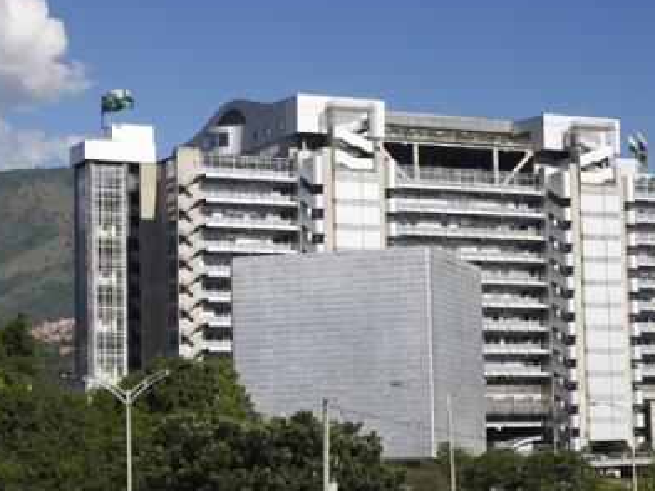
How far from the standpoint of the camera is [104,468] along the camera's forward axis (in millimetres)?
67287

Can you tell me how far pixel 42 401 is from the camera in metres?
70.9

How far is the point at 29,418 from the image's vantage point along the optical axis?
69.7 meters

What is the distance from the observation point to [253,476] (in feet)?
202

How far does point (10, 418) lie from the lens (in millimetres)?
69800

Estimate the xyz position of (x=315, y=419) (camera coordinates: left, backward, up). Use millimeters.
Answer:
(550, -66549, -8242)

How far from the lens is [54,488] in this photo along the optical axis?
64.7 meters

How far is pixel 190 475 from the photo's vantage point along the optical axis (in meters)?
62.8

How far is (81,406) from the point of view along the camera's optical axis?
240ft

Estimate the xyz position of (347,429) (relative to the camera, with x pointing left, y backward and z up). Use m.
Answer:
(-0.96, -67.11, -8.81)

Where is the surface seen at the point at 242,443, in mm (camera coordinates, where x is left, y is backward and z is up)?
(3800, -63012, -8828)

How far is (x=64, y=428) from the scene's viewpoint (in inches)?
2757
